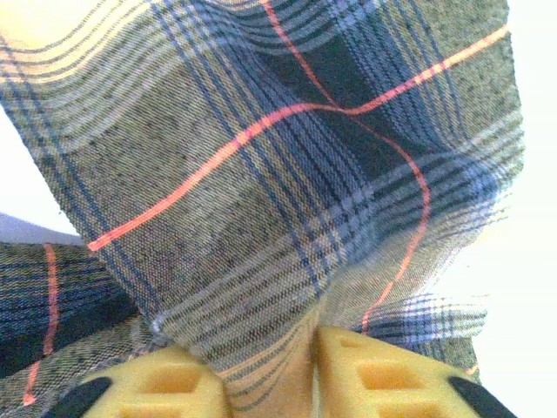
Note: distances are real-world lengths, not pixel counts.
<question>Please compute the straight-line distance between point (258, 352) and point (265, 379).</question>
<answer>around 0.6 centimetres</answer>
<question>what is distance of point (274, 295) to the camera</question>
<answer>around 6.5 centimetres</answer>
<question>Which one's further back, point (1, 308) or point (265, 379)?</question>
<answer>point (1, 308)</answer>
